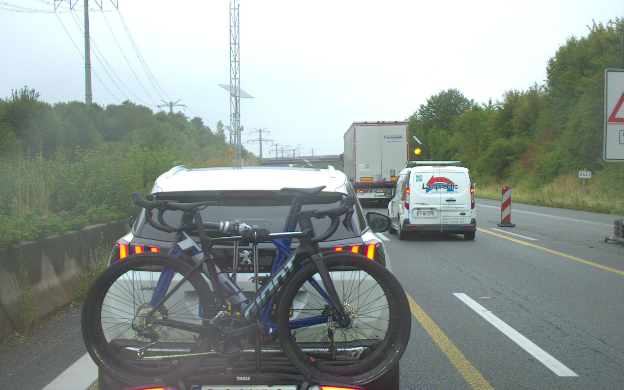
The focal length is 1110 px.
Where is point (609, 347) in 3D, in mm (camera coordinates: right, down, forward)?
(2703, 1404, 10060)

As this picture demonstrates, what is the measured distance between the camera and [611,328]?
11.3 m

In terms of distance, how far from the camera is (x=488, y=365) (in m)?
9.17

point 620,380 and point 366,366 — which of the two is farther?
point 620,380

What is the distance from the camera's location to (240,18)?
64.8 m

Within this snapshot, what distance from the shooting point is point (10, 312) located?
10.2 meters

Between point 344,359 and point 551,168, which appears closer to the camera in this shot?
point 344,359

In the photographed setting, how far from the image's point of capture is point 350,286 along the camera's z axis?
245 inches

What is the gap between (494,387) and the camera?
8138 mm

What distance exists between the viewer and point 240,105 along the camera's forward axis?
6477 cm

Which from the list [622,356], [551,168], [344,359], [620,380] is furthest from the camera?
[551,168]

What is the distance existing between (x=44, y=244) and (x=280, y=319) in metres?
6.63

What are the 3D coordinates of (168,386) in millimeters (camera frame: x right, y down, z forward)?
(-703, 961, 5522)

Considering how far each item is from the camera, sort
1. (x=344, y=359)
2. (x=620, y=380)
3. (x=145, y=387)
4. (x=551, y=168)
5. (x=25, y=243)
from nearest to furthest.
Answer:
(x=145, y=387) < (x=344, y=359) < (x=620, y=380) < (x=25, y=243) < (x=551, y=168)

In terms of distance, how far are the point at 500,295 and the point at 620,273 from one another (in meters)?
4.20

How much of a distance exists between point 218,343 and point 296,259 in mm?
594

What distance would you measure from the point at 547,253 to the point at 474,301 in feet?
28.5

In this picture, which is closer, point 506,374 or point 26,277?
point 506,374

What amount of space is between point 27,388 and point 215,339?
9.49 ft

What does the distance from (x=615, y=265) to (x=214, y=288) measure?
1424 centimetres

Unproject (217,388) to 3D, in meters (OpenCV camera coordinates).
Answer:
(-0.45, 0.96, 5.46)

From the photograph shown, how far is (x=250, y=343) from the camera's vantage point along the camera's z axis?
552 centimetres

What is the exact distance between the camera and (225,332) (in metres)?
5.53
